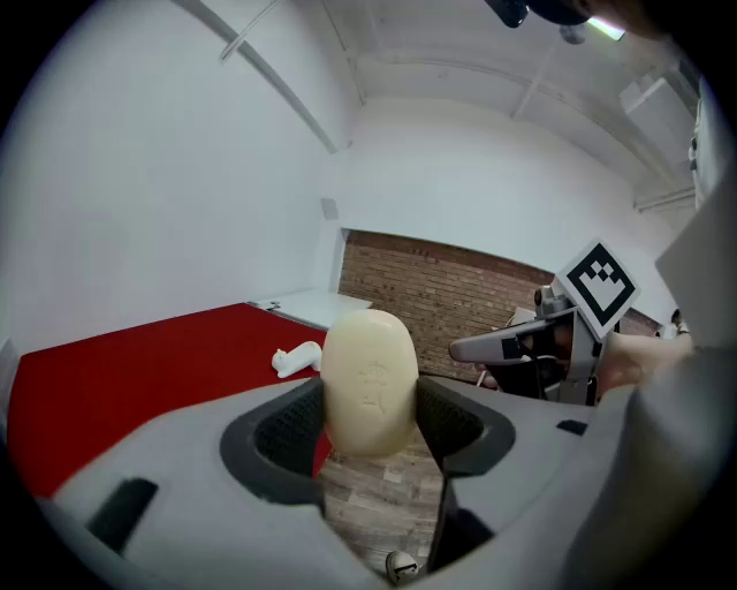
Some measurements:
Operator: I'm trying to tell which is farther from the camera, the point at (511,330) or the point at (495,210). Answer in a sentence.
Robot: The point at (495,210) is further away.
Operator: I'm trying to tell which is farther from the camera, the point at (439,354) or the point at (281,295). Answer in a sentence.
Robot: The point at (439,354) is further away.
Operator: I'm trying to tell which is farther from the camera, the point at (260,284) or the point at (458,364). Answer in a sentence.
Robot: The point at (458,364) is further away.
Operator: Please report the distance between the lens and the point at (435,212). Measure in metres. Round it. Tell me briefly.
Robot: 1.6 m from the camera.
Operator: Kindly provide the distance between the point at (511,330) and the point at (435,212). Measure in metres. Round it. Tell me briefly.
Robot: Roughly 1.8 m in a straight line.
